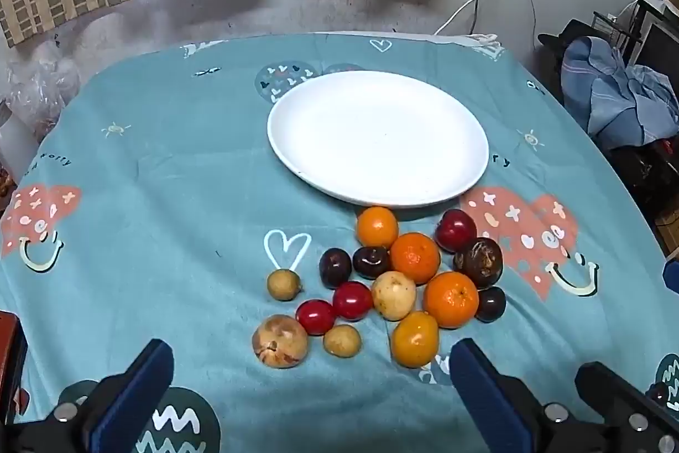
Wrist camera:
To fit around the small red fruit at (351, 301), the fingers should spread 0.030 m.
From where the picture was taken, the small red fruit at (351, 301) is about 0.255 m away.
